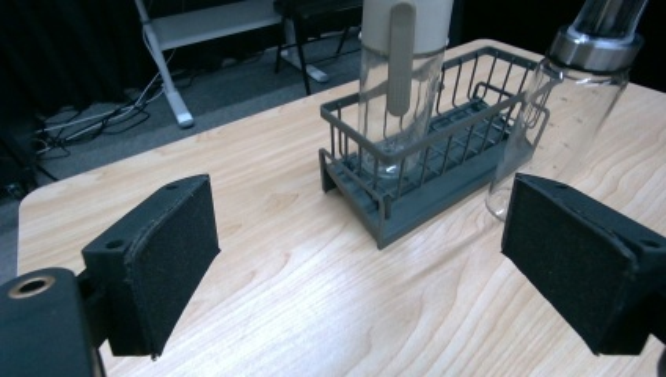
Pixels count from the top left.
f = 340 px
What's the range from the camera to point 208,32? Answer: 1807 millimeters
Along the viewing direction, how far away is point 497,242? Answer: 307 millimeters
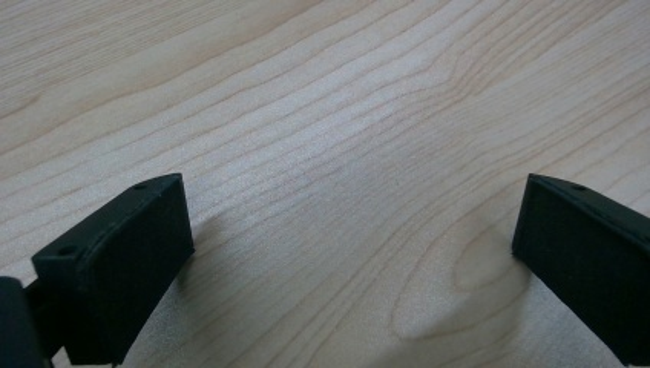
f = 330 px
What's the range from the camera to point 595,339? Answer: 87 millimeters
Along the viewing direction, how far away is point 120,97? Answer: 118 millimeters
